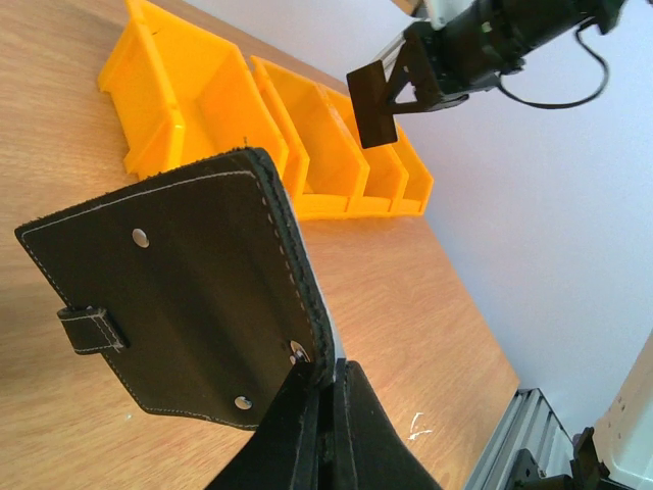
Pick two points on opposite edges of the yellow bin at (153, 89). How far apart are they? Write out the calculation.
Physical size ≈ 13.6 cm
Edges: (102, 90), (255, 86)
Size in the image = sqrt((255 - 102)^2 + (90 - 86)^2) = 153 px
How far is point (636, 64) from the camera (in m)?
0.632
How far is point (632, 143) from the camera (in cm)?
63.9
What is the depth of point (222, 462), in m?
0.257
